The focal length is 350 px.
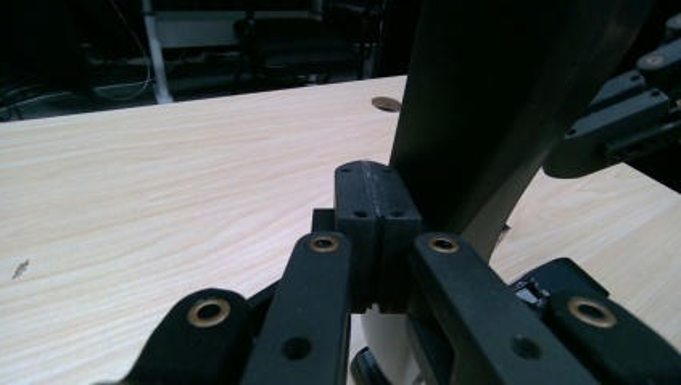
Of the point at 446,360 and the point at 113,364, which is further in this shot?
the point at 113,364

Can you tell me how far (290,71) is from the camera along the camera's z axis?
120.5 centimetres

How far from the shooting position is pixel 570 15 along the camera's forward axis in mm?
62

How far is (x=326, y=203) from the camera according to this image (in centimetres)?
34.8

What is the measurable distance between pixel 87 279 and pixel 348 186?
24.6cm

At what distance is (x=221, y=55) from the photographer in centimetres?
203.2

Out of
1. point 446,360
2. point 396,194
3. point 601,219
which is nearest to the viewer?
point 446,360

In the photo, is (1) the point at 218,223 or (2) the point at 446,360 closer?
(2) the point at 446,360

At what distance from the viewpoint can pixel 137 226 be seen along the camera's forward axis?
0.291 metres

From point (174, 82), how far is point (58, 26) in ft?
1.887

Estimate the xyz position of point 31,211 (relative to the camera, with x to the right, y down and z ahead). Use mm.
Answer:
(-255, 16, 283)

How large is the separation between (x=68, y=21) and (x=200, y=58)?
841mm

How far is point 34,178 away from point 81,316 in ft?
0.537

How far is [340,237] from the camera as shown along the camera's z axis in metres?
0.078

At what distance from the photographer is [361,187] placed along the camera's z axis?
9.9cm

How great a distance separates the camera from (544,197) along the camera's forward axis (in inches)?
16.38

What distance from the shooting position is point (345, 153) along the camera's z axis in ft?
1.378

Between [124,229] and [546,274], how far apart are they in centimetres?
35.8

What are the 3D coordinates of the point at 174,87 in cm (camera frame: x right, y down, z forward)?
(-80.6, -50.9, 167.8)

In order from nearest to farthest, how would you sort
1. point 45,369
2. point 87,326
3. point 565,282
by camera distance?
point 45,369
point 87,326
point 565,282

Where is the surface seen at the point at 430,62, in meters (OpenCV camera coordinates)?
(0.024, -0.034, 0.091)

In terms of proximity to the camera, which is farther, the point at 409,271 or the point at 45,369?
the point at 45,369

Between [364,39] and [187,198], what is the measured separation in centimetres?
140.6
